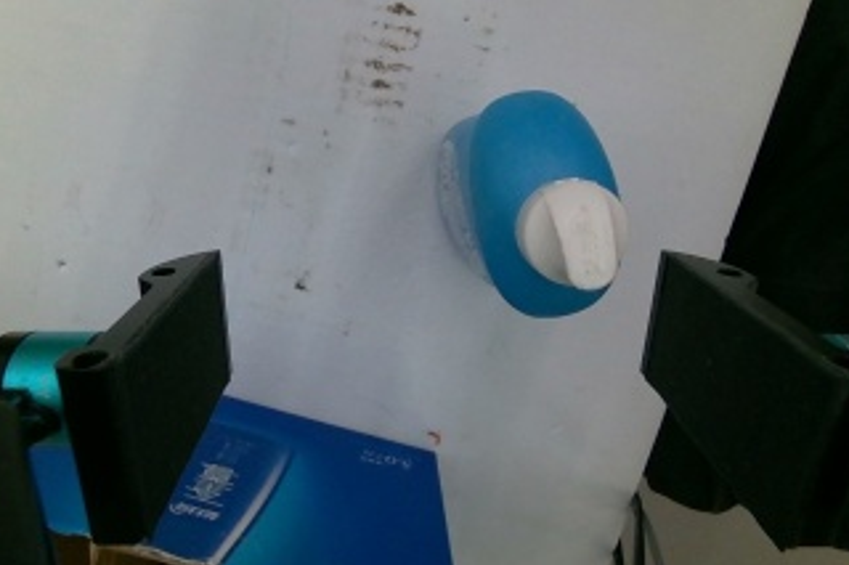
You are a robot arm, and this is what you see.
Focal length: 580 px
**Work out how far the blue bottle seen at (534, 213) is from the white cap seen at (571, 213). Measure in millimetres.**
11

